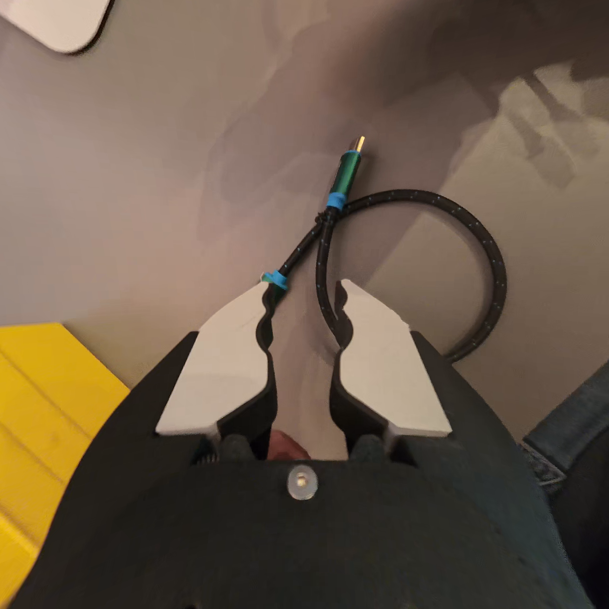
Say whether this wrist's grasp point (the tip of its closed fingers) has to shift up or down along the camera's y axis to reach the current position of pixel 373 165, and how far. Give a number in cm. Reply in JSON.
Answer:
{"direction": "up", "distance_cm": 8.0}

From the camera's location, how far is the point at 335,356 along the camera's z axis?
0.185 meters

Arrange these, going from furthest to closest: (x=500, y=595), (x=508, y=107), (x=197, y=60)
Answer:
(x=197, y=60) > (x=508, y=107) > (x=500, y=595)

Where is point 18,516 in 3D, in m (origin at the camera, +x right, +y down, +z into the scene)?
(-0.121, 0.090, 0.108)

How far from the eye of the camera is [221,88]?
0.572ft

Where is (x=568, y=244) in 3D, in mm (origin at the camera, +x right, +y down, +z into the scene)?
(161, -36, 156)

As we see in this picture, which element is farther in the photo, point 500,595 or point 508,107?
point 508,107

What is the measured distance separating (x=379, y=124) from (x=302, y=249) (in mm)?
93

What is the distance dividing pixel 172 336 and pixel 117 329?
4.9 cm

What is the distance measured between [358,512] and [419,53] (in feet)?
0.745

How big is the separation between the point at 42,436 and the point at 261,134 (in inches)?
8.71

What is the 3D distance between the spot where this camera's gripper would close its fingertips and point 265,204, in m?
0.076

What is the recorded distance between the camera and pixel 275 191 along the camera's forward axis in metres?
0.177

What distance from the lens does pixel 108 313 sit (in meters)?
0.207

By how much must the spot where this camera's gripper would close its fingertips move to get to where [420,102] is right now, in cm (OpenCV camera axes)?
(7.2, -11.4, 1.6)

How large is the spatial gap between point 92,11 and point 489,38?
10.25 inches

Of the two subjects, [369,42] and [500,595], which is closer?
[500,595]

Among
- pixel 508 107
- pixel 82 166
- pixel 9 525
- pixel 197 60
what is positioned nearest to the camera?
pixel 9 525

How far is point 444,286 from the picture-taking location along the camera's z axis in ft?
0.554

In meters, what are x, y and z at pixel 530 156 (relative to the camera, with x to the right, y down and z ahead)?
(0.136, -0.089, 0.153)

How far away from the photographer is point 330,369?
186 millimetres

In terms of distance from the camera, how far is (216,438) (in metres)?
0.062

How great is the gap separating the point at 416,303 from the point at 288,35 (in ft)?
0.632

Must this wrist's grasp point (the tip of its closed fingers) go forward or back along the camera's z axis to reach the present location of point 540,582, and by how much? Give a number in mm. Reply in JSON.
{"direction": "back", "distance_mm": 103}

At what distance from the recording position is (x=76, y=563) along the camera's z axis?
40 mm

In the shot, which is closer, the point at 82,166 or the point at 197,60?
the point at 197,60

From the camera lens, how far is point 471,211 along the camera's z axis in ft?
0.529
